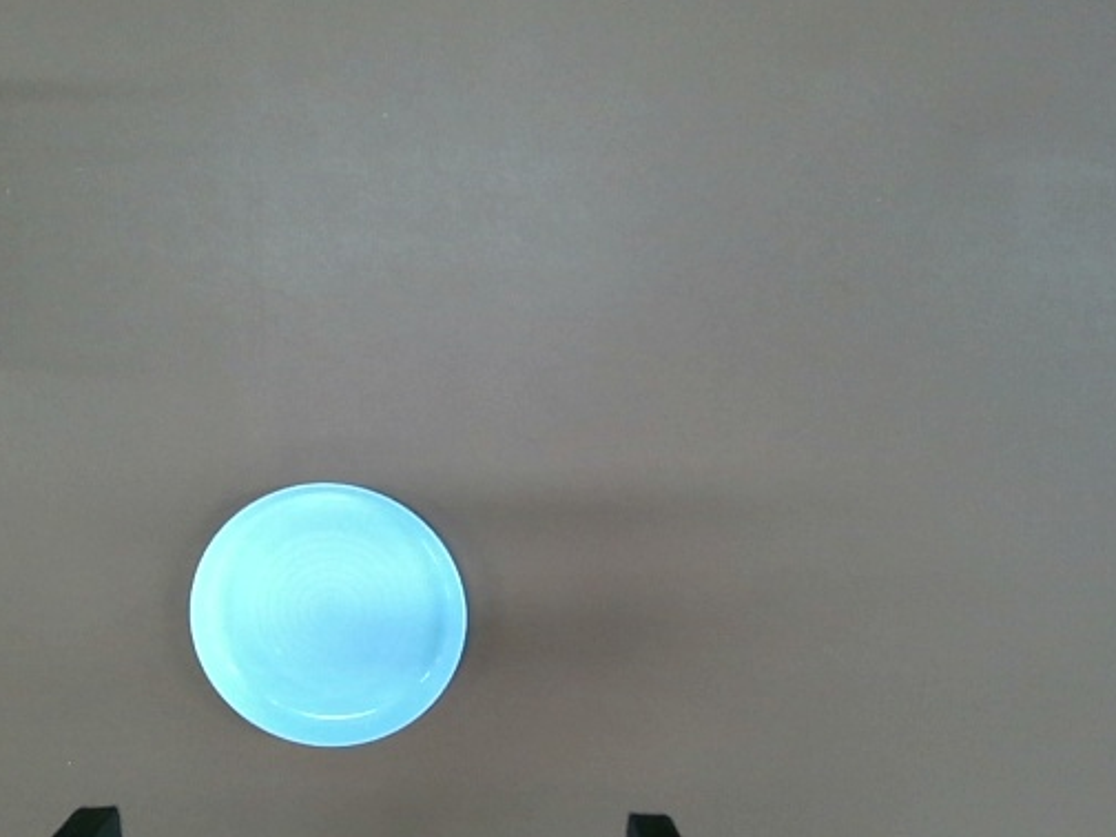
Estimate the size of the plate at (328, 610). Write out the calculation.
Real size ≈ 18.8 cm
Opposite edges: (191, 614), (466, 614)
Apparent size = 466 - 191 = 275 px
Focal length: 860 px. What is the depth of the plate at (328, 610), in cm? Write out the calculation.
Distance = focal length × real size / apparent size = 860 × 18.8 / 275 = 58.8 cm
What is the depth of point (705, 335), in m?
0.56
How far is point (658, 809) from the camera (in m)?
0.63
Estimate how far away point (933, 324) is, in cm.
55.6
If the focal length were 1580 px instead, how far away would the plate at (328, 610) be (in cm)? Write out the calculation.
Distance = focal length × real size / apparent size = 1580 × 18.8 / 275 = 108.0 cm
